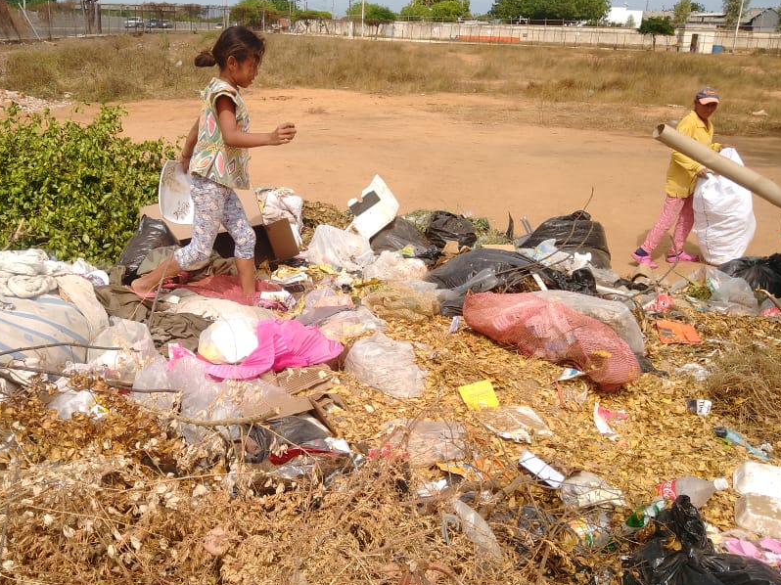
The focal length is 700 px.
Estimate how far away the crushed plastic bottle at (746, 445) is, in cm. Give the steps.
Endpoints: (713, 427), (770, 459)
Physical span ≈ 29.8 cm
Apparent span = √((770 − 713)² + (459 − 427)²) = 65 px
Depth = focal length × physical span / apparent span = 700 × 29.8 / 65 = 320.9 cm
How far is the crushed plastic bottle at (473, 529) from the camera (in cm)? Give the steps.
Endpoints: (456, 498), (497, 560)
Physical span ≈ 25.2 cm
Apparent span = √((497 − 456)² + (560 − 498)²) = 74 px
Depth = focal length × physical span / apparent span = 700 × 25.2 / 74 = 238.4 cm
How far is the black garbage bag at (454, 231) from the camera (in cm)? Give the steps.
Endpoints: (424, 230), (476, 230)
Physical span ≈ 40.0 cm
Apparent span = 476 − 424 = 52 px
Depth = focal length × physical span / apparent span = 700 × 40.0 / 52 = 538.5 cm
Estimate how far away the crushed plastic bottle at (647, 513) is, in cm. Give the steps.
Endpoints: (628, 528), (663, 498)
Physical span ≈ 15.9 cm
Apparent span = √((663 − 628)² + (528 − 498)²) = 46 px
Depth = focal length × physical span / apparent span = 700 × 15.9 / 46 = 242.0 cm
